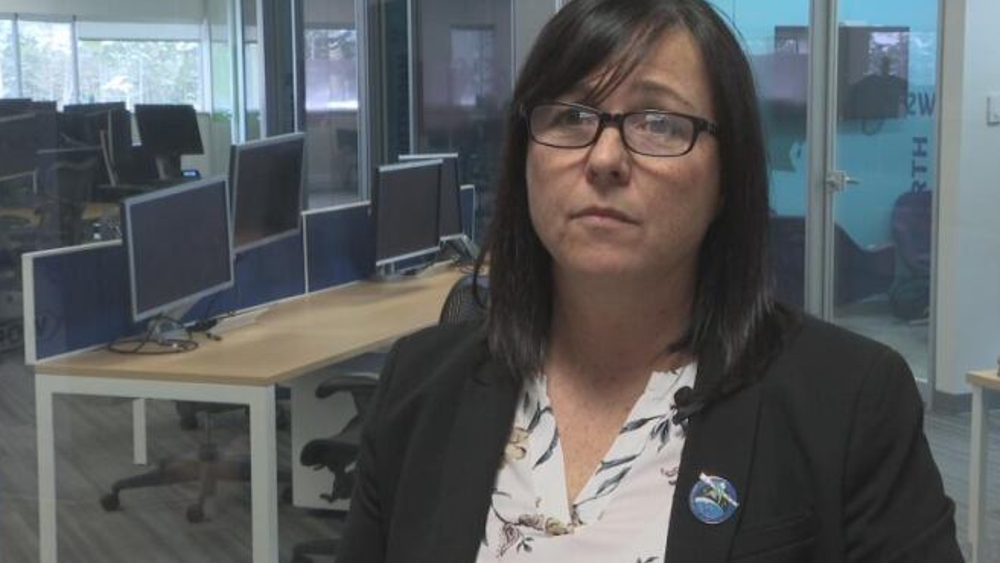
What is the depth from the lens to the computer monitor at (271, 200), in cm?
426.2
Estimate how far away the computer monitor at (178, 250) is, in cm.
370.1
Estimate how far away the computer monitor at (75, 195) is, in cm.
430.3
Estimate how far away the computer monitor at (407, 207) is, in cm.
486.7
